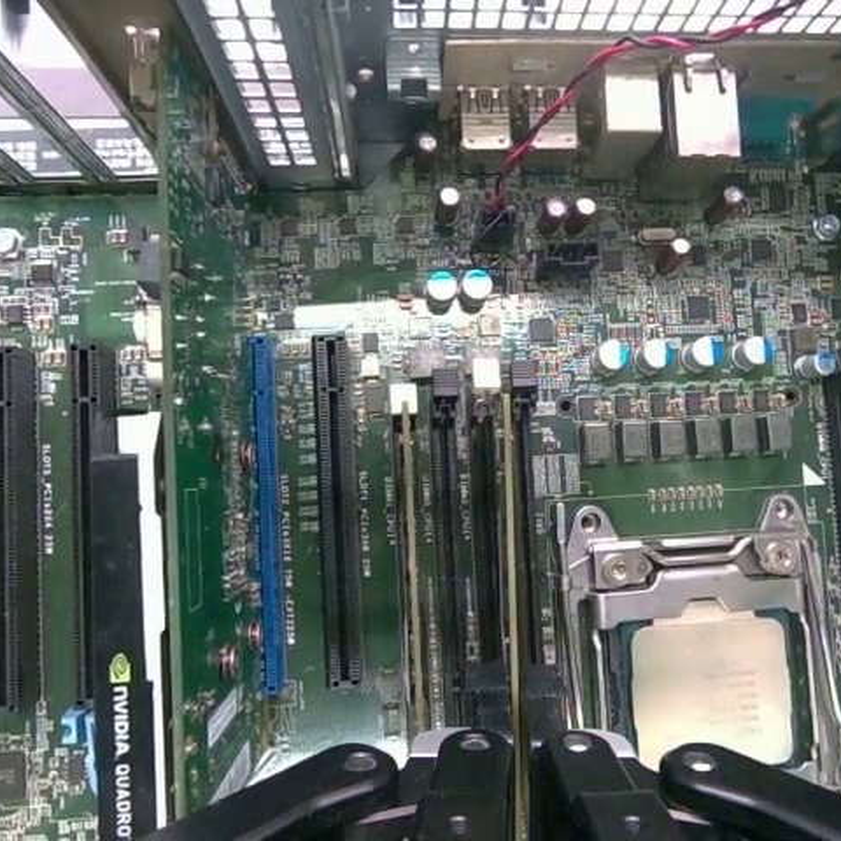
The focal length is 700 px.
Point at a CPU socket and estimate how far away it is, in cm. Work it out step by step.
Location: (706, 647)
Endpoints: (569, 655), (831, 643)
Apparent size = sqrt((831 - 569)**2 + (655 - 643)**2) = 262 px
True size ~ 7.5 cm
Depth = focal length * true size / apparent size = 700 * 7.5 / 262 = 20.0 cm
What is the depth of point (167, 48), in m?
0.121
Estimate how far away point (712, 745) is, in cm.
10.3
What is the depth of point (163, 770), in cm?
11.1
